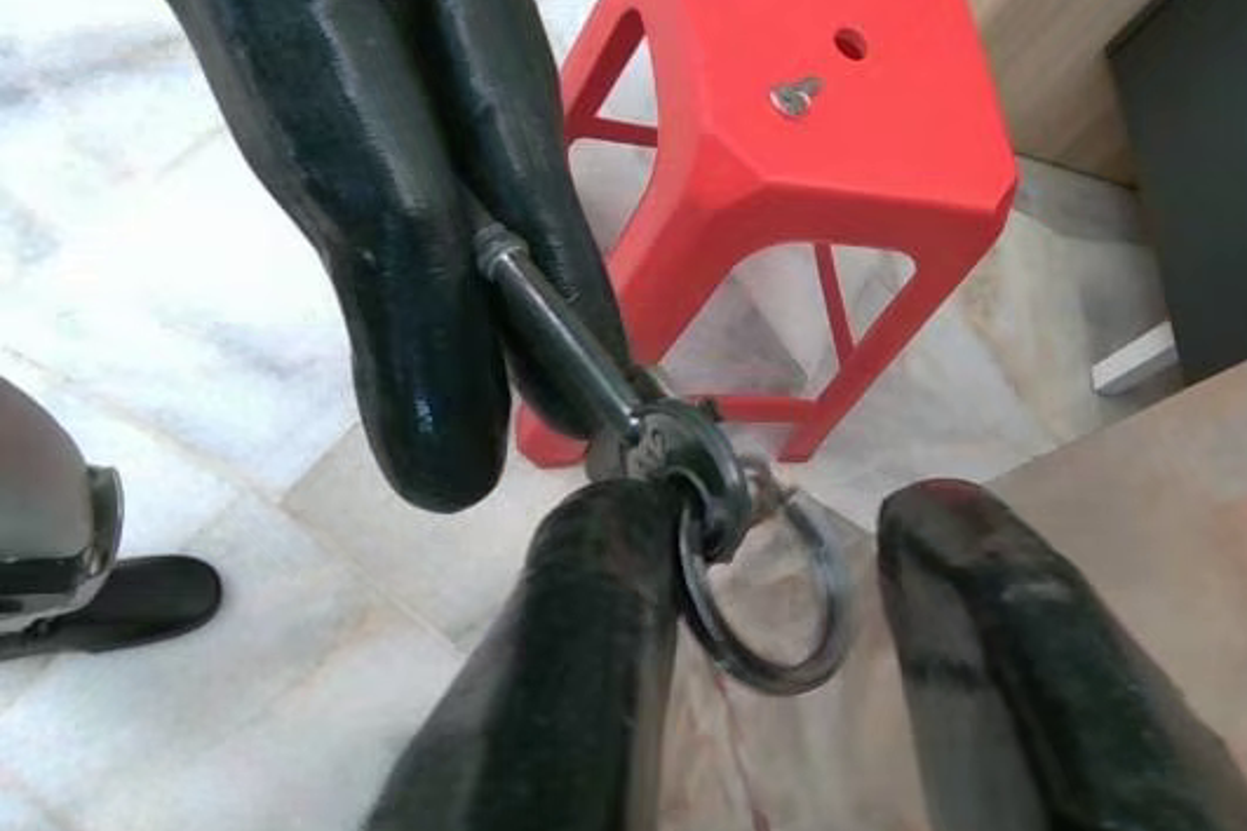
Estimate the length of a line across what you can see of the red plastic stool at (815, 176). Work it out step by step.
Real span ≈ 36.4 cm
Edges: (588, 19), (961, 277)
Apparent span = √((961 - 588)² + (277 - 19)²) = 454 px
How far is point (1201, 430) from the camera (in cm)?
26.2
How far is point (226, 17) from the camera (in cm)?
10.5
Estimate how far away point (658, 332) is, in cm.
73.6
